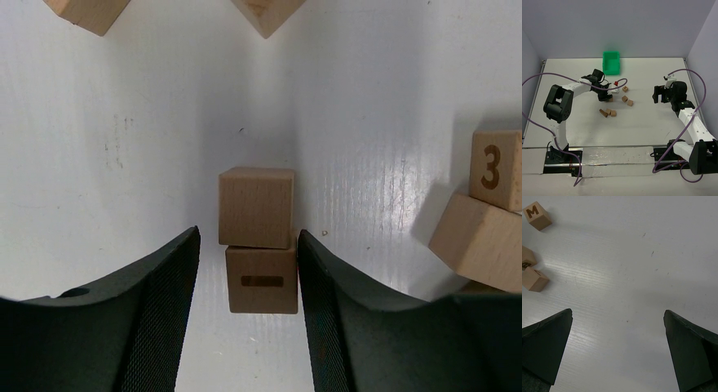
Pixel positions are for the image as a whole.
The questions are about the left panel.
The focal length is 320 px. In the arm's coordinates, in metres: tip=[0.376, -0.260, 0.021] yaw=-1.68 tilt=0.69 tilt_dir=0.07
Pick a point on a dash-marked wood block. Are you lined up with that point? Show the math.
Dash-marked wood block: at (261, 280)
Spot straight below the gripper: (246, 235)
Error right in the picture ~ 0.009 m
Error up in the picture ~ -0.013 m
Picture right, in the arm's axes = (cos(yaw), sin(yaw)) = (cos(-1.68), sin(-1.68)) = (-0.109, -0.994)
Picture up, in the arm's axes = (-sin(yaw), cos(yaw)) = (0.994, -0.109)
Move = error right * picture right + error up * picture up = 0.009 * (-0.109, -0.994) + (-0.013) * (0.994, -0.109) = (-0.014, -0.008) m
Goal = tip + move = (0.376, -0.260) + (-0.014, -0.008) = (0.362, -0.268) m
Distance to move = sqrt((-0.014)**2 + (-0.008)**2) = 0.016 m
Lined up (within 0.02 m)? 0.016 < 0.02, so yes
